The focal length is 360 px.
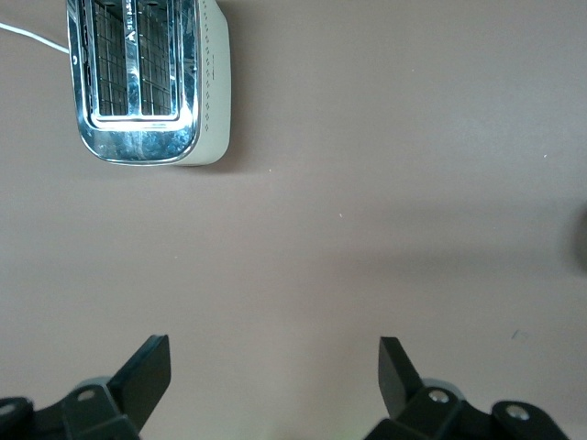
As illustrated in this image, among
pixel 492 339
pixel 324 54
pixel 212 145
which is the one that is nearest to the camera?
pixel 212 145

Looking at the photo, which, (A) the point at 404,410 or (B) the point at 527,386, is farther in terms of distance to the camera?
(B) the point at 527,386

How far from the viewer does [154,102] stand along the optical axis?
44.6 centimetres

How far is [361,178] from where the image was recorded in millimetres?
586

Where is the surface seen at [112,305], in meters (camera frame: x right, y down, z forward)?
(-0.335, 0.149, 0.644)

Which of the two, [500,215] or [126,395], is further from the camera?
[500,215]

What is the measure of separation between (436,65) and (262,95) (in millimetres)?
277

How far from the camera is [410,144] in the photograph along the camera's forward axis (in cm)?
57.3

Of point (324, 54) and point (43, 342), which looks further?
point (43, 342)

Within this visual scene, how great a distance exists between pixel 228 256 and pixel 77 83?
0.331 meters

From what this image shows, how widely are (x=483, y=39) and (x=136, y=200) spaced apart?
0.620 meters

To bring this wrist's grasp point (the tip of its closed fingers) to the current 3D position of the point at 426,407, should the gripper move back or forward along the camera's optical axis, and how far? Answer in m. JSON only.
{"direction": "back", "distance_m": 0.064}

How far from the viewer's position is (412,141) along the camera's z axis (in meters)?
0.572

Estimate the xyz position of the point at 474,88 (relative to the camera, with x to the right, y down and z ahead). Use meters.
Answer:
(0.281, -0.214, 0.555)

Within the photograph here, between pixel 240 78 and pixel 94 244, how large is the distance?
38.6cm

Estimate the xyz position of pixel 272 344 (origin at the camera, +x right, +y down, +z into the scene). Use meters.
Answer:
(-0.042, 0.216, 0.639)

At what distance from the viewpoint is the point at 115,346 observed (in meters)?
0.656

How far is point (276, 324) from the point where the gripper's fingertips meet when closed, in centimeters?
48.3

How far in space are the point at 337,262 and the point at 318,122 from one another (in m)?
0.236

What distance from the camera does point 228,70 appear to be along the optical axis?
53.9 cm

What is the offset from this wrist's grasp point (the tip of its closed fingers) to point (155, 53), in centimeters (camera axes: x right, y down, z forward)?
(-16.5, -27.5, 27.6)

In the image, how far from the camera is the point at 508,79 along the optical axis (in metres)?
0.551

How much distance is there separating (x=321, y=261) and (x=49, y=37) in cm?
58.2

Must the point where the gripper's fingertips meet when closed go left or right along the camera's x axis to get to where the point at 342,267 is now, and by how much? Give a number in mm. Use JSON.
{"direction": "right", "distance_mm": 89}

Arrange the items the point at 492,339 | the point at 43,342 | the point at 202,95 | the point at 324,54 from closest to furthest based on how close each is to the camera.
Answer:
the point at 202,95
the point at 324,54
the point at 492,339
the point at 43,342

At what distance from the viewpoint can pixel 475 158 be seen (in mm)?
571

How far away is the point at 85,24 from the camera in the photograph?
41.5 centimetres
